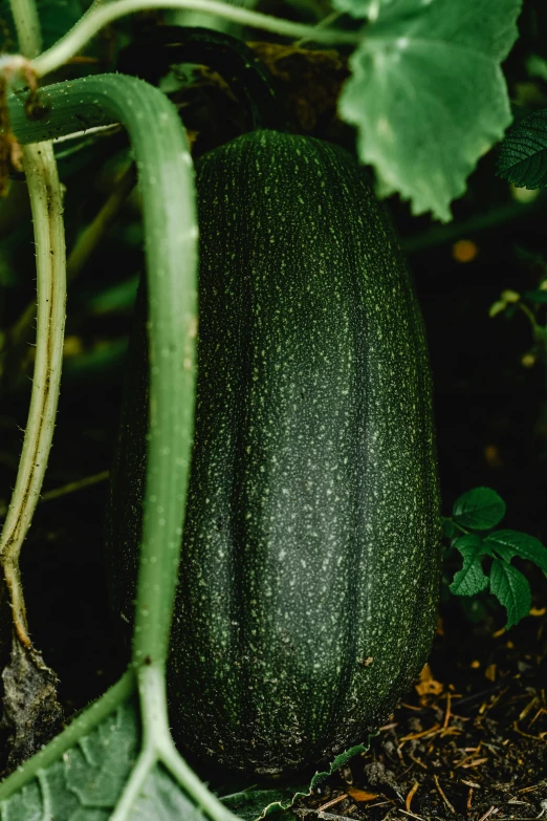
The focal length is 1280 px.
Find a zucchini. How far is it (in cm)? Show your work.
Location: (292, 467)
Edge pixels: (287, 771), (298, 136)
Size in pixels = √((298 − 287)² + (771 − 136)²) = 635 px
Actual size ≈ 33.1 cm
Distance from the camera = focal length × actual size / size in pixels = 1280 × 33.1 / 635 = 66.7 cm
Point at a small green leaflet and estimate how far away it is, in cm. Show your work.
Location: (510, 590)
Edge pixels: (498, 559), (520, 620)
Size in pixels = √((520 − 498)² + (620 − 559)²) = 65 px
Actual size ≈ 3.4 cm
Distance from the camera = focal length × actual size / size in pixels = 1280 × 3.4 / 65 = 67.0 cm
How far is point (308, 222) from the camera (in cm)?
68.8
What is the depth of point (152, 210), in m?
0.53
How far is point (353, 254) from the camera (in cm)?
69.2
